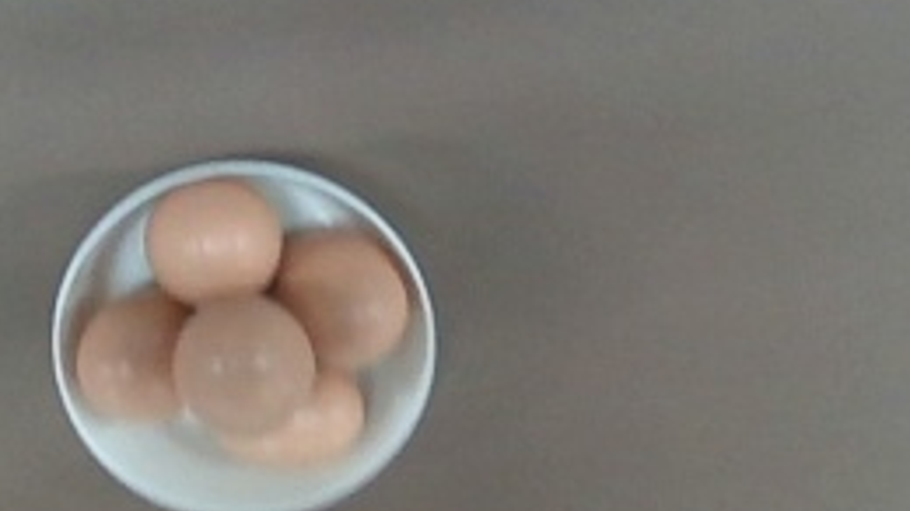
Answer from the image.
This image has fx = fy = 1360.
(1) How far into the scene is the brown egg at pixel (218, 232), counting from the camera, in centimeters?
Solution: 40.1
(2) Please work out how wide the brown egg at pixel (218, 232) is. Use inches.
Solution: 1.6
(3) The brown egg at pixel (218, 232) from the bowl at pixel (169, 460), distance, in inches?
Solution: 3.3
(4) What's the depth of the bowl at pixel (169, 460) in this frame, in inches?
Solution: 17.4
